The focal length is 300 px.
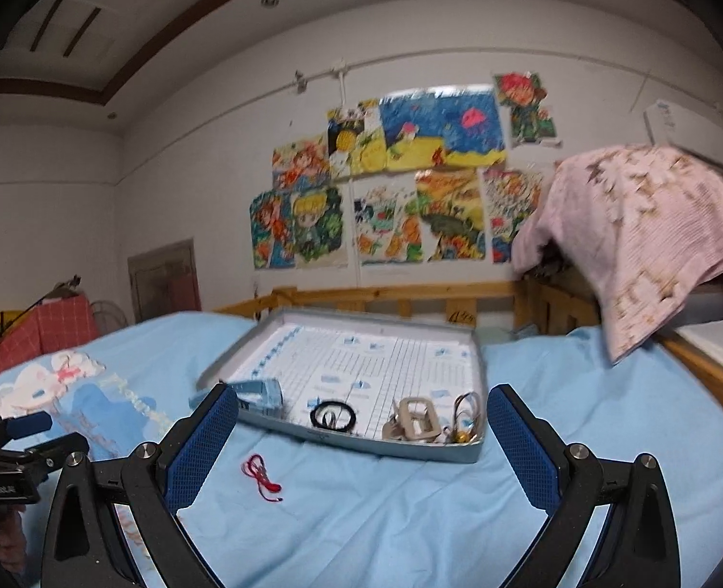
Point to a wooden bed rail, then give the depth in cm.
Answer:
[406, 295], 115.8 cm

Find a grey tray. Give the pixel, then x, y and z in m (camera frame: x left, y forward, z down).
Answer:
[387,452], at (-0.026, 0.264, 0.157)

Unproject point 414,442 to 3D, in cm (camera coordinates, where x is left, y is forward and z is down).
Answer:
(-5.0, 24.9, 13.8)

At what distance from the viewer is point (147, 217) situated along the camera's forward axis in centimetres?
170.2

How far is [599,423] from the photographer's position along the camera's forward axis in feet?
0.60

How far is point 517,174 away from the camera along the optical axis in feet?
3.25

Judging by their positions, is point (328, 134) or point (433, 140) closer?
point (433, 140)

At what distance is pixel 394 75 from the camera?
106.7 centimetres

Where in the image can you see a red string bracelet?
[261, 474]

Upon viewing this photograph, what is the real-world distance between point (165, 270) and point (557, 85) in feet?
8.11

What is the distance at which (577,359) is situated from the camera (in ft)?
1.04

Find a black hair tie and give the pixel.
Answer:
[334,416]

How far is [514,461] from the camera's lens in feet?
0.24

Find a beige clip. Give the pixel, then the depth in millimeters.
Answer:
[418,423], 276 millimeters

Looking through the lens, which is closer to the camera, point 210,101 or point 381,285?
point 381,285

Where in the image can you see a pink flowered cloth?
(647, 238)

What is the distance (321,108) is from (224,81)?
808mm

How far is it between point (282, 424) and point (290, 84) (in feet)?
5.12

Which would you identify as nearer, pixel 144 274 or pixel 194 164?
pixel 194 164

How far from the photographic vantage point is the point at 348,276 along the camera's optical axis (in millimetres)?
1281

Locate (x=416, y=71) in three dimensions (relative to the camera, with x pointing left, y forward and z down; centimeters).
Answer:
(-24.5, 103.4, -99.2)

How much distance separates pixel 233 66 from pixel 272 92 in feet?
1.58

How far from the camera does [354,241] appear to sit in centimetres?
124.8
